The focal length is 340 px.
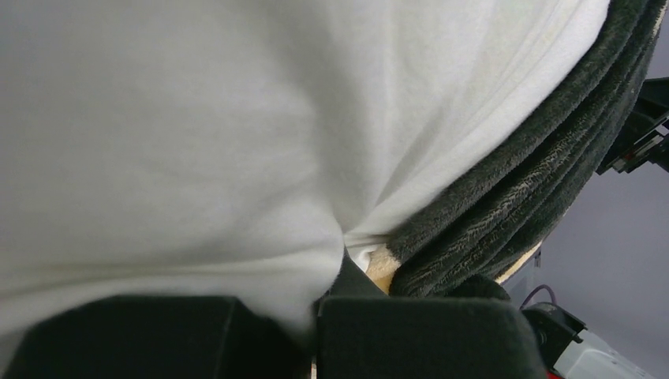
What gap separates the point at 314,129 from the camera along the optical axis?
8.1cm

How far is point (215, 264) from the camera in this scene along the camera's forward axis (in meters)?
0.071

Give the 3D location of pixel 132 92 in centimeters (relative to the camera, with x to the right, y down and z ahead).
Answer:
(-3.5, -1.7, 5.7)

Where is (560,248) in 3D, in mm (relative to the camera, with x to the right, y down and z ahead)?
(469, 116, 713)

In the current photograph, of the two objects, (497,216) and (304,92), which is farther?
(497,216)

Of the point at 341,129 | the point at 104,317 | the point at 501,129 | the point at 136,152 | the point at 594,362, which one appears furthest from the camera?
the point at 594,362

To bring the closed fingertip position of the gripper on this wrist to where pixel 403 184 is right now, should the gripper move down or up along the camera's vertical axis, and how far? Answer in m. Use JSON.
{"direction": "up", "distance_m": 0.022}

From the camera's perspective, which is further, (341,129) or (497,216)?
(497,216)

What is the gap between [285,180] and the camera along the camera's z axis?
8.0 centimetres

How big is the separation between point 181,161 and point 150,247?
1.7 cm

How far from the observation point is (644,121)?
34.9 centimetres

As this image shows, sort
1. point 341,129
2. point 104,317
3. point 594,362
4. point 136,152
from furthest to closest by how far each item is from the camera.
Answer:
point 594,362, point 341,129, point 136,152, point 104,317

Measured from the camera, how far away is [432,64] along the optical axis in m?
0.091

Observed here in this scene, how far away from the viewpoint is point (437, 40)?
0.087 metres

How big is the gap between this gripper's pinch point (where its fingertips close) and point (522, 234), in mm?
97

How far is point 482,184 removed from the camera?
13.1 cm

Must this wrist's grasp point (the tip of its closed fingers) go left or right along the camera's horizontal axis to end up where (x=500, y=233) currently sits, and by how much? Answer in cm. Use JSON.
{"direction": "right", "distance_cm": 7.7}

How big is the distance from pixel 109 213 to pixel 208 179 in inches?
0.71

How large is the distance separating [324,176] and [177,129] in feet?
0.121

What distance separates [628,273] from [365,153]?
2.563 ft

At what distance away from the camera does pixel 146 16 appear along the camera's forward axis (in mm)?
55

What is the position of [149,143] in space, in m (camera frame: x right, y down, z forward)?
(-0.034, -0.009, 0.061)

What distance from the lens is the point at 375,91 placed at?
0.083m

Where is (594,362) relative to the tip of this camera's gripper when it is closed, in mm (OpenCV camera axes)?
(316, 185, 257)

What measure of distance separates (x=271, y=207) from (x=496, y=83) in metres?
0.086

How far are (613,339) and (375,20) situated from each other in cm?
87.7

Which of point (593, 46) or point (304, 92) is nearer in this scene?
point (304, 92)
